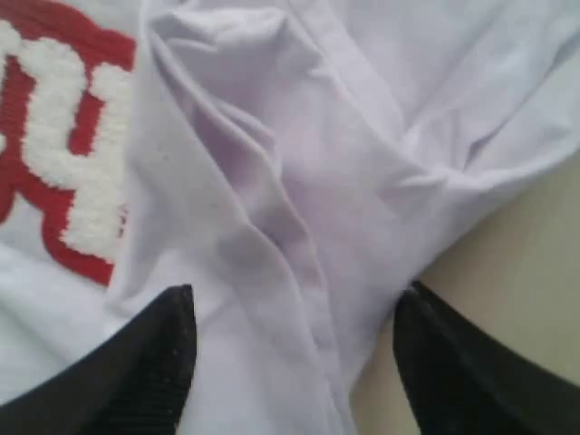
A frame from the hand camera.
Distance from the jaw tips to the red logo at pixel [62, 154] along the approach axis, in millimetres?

46mm

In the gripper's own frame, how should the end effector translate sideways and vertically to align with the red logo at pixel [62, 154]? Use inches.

3.0in left, 1.3in up

